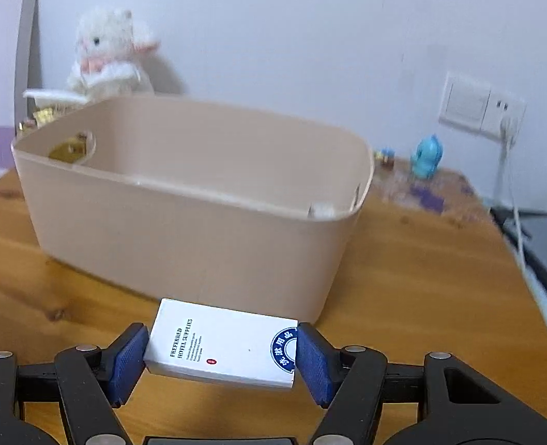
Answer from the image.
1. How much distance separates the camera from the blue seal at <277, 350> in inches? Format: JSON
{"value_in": 5.3}
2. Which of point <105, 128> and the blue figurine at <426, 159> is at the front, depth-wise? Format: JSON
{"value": "point <105, 128>"}
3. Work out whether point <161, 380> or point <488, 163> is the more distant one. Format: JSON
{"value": "point <488, 163>"}
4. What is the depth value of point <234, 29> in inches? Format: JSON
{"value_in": 23.4}
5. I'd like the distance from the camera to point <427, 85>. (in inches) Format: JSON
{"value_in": 23.8}
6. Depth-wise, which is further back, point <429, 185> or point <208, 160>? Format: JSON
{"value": "point <429, 185>"}
